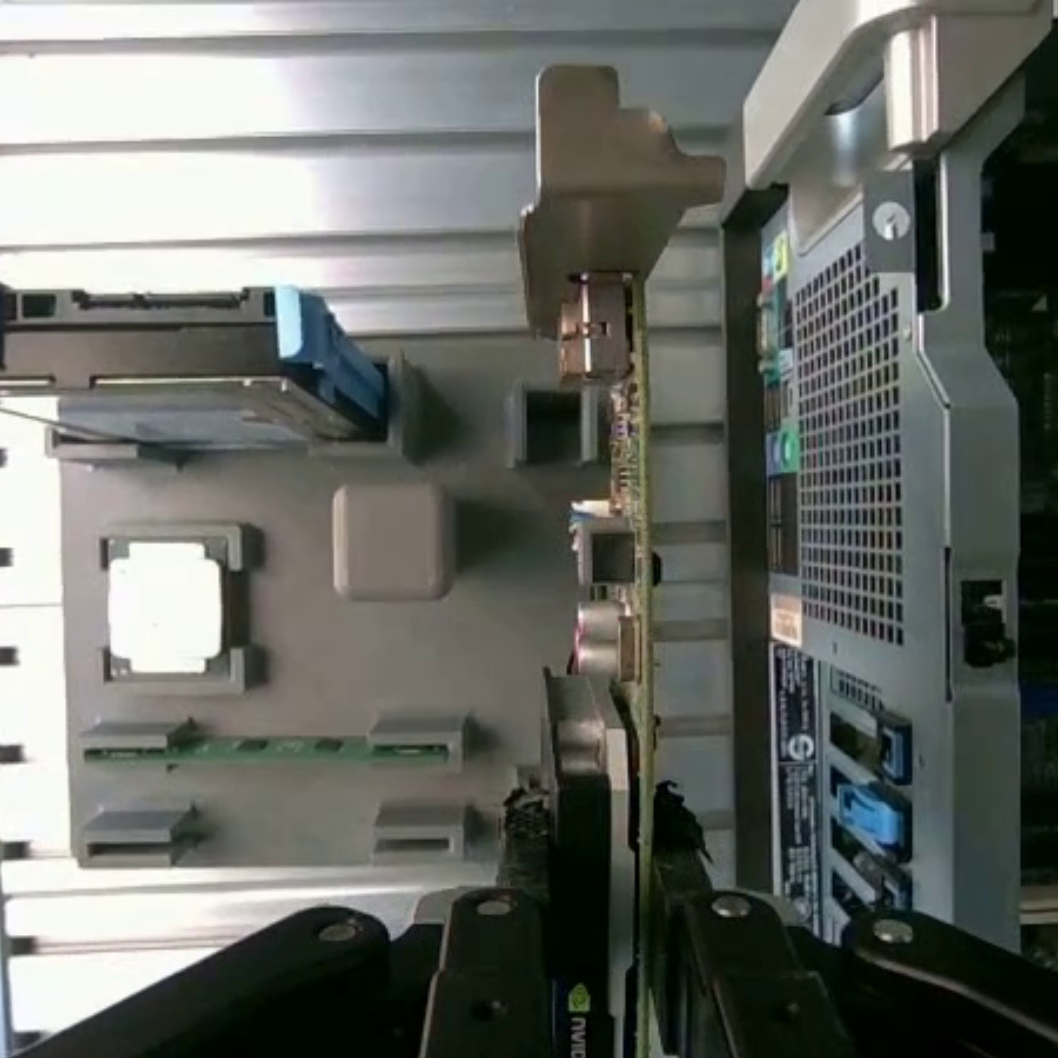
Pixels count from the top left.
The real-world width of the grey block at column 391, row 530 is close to 3 centimeters.
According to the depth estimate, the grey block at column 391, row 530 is 23 centimeters from the camera.
